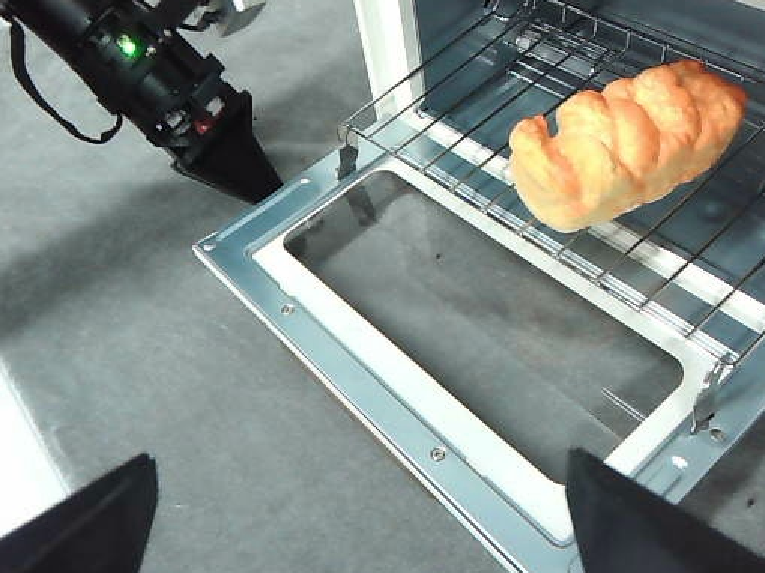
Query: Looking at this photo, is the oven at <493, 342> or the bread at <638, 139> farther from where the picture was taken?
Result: The farther one is the oven.
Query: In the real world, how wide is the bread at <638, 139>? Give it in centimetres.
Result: Around 5.7 centimetres, I'd say.
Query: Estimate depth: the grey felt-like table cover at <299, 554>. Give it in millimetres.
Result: Roughly 339 millimetres.
